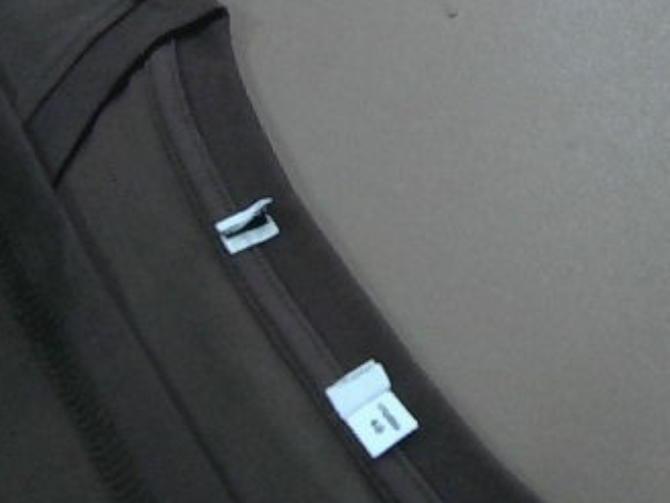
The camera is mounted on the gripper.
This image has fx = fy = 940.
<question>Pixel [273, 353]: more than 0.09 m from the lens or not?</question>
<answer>yes</answer>
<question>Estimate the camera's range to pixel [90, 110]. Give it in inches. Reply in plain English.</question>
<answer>Pixel [90, 110] sits 10.2 in from the camera.</answer>
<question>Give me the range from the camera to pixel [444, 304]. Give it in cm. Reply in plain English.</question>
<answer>Measured from the camera, pixel [444, 304] is 22.0 cm away.</answer>
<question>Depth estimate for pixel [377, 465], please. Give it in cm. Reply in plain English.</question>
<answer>The estimated depth of pixel [377, 465] from the camera is 20.9 cm.</answer>
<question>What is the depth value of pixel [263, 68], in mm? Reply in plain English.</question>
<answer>Pixel [263, 68] has a depth from the camera of 254 mm.</answer>
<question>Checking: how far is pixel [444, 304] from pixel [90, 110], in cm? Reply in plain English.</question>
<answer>A string stretched from pixel [444, 304] to pixel [90, 110] would measure 11.0 cm.</answer>
